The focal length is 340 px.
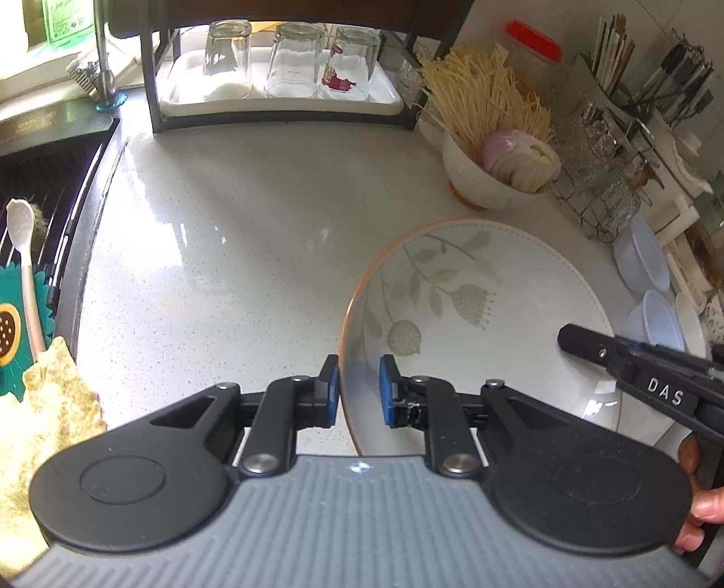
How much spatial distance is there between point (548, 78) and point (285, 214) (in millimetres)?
444

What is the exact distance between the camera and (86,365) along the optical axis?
0.554 feet

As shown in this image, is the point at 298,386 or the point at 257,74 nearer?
the point at 298,386

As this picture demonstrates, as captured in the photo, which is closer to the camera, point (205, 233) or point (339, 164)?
point (205, 233)

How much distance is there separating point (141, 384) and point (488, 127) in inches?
13.43

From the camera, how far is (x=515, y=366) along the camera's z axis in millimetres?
204

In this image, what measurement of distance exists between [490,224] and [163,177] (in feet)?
0.894

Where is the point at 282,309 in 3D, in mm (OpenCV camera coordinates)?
(-56, 18, 231)

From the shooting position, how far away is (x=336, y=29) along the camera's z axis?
30.3 cm

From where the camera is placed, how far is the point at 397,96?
36.3 cm

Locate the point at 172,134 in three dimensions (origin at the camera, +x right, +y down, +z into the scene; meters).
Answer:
(-0.194, -0.152, 0.284)

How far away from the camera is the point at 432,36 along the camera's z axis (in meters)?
0.332

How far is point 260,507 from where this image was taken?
4.6 centimetres

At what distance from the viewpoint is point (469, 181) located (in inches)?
11.23

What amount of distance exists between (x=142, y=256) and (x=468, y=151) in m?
0.286

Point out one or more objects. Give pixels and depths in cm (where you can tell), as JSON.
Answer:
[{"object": "speckled counter", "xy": [226, 234], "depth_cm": 24.7}, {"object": "sink", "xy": [40, 182]}, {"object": "tap", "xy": [101, 54]}]

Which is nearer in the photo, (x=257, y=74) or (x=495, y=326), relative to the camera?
(x=495, y=326)

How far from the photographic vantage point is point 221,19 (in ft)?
0.846
